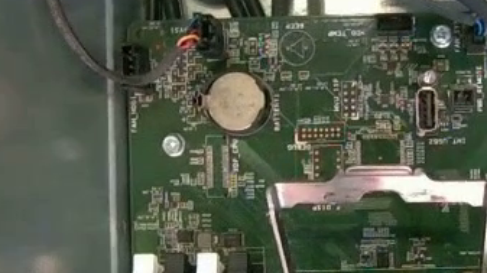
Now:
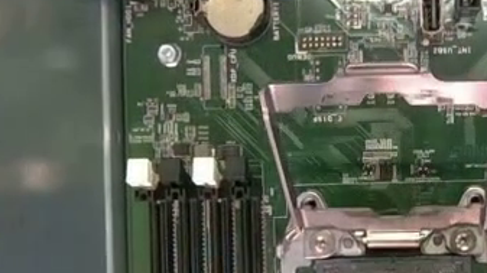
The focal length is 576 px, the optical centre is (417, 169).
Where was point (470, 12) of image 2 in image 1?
[464, 107]
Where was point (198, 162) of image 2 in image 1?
[202, 258]
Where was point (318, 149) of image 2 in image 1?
[317, 237]
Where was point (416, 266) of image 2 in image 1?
out of view
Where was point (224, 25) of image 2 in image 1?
[227, 119]
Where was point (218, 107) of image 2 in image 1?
[221, 196]
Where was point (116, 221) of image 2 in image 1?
out of view
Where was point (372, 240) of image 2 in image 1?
out of view
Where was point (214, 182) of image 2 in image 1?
out of view
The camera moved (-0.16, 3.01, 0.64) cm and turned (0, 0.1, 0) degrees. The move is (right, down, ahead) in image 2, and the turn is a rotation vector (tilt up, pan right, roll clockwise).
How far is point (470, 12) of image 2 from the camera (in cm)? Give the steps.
Same point in image 1: (464, 107)
Lens distortion: small
Corrected for the turn = (464, 107) rotated by (0, -0.1, 0) degrees = (463, 107)
Disparity in y = 107 - 12 = 95 px
Pixels from centre = 107 - 169 = -62 px
Depth = (focal length * move down - pixels from centre * move ahead) / disparity = (576 * 3.01 - (-62) * 0.64) / 95 = (1733.76 - (-39.68)) / 95 = 1773.44 / 95 = 18.7 cm
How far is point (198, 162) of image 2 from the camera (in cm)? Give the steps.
Same point in image 1: (202, 258)
Lens distortion: small
Corrected for the turn = (202, 258) rotated by (0, -0.1, 0) degrees = (201, 258)
Disparity in y = 258 - 162 = 96 px
Pixels from centre = 258 - 169 = 89 px
Depth = (focal length * move down - pixels from centre * move ahead) / disparity = (576 * 3.01 - 89 * 0.64) / 96 = (1733.76 - 56.96) / 96 = 1676.8 / 96 = 17.5 cm
